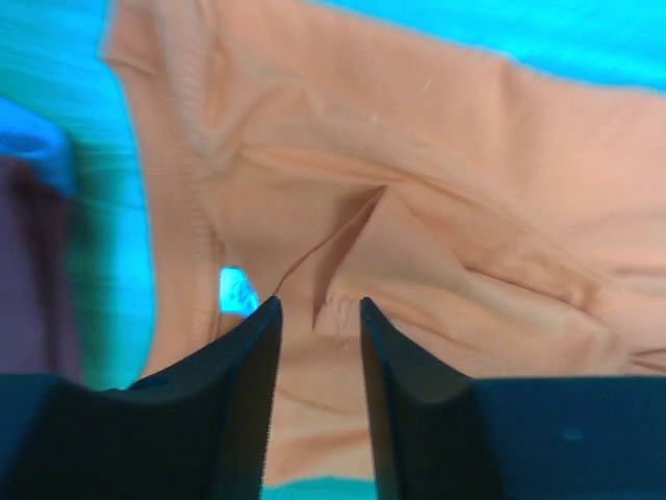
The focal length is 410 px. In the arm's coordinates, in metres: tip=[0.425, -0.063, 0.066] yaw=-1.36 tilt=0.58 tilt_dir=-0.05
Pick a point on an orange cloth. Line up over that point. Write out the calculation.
Orange cloth: pixel (338, 155)
Spot straight below the gripper: (309, 273)
Gap right in the image ≈ 0.013 m
Gap up in the image ≈ 0.050 m
Image right, in the arm's axes = (cos(yaw), sin(yaw)) = (cos(-1.36), sin(-1.36)) = (0.209, -0.978)
Image up, in the arm's axes = (-sin(yaw), cos(yaw)) = (0.978, 0.209)
Move = gap right × image right + gap up × image up = 0.013 × (0.209, -0.978) + 0.050 × (0.978, 0.209) = (0.052, -0.002) m
New position = tip + move = (0.425, -0.063) + (0.052, -0.002) = (0.477, -0.065) m
Length of the move = √(0.052² + (-0.002)²) = 0.052 m
Already lined up (within 0.02 m)? 0.052 ≥ 0.02, so no
